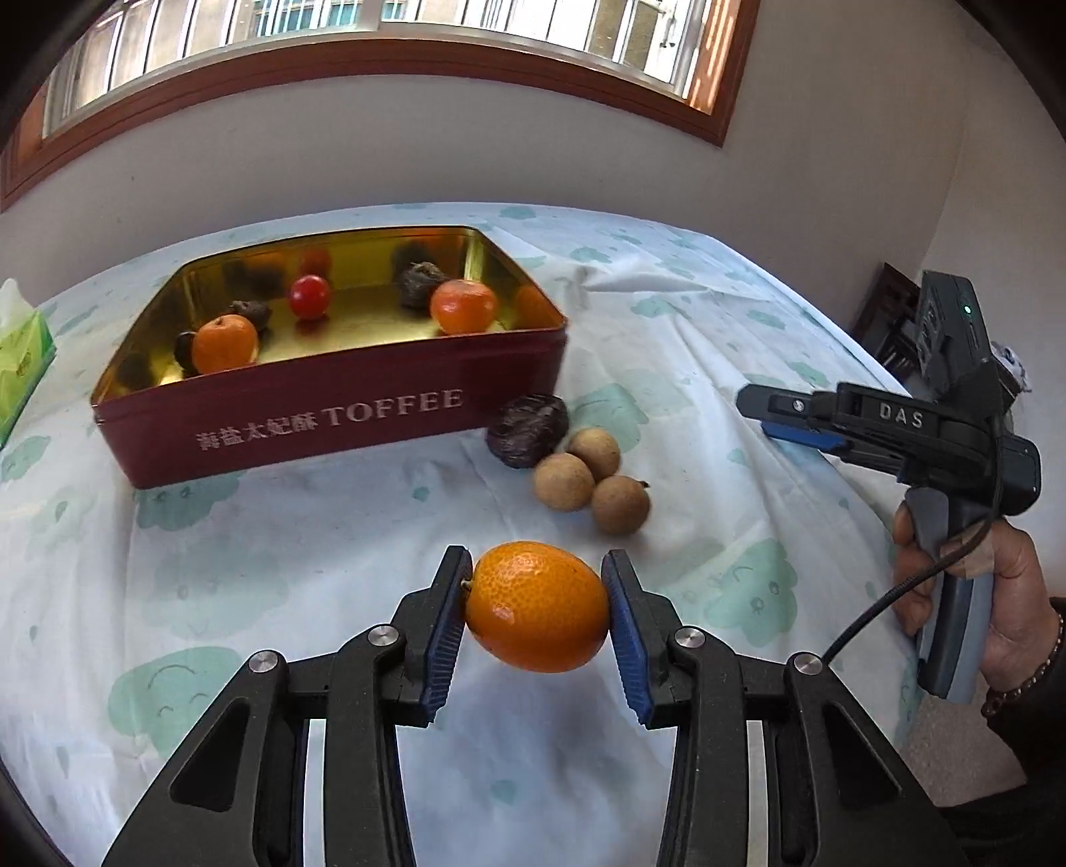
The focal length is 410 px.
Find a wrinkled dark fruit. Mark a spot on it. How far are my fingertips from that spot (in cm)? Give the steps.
Where the fingertips would meet: at (535, 558), depth ~ 13.1 cm
Wrinkled dark fruit: at (528, 430), depth ~ 16.6 cm
Ahead = object depth - fingertip depth = 16.6 - 13.1 = 3.5 cm
Right of the fingertips ~ -0.3 cm
Down from the fingertips ~ -4.3 cm
Total distance = sqrt(ahead**2 + right**2 + down**2) = sqrt(3.5**2 + (-0.3)**2 + (-4.3)**2) = 5.6 cm
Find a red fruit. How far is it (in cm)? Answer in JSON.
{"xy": [310, 296], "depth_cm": 22.6}
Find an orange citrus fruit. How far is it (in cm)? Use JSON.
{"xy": [537, 607], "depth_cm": 9.3}
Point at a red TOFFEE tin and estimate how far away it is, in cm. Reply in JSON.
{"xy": [332, 420], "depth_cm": 15.7}
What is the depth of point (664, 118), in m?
0.599
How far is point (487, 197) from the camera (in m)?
0.620
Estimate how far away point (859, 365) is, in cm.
41.6
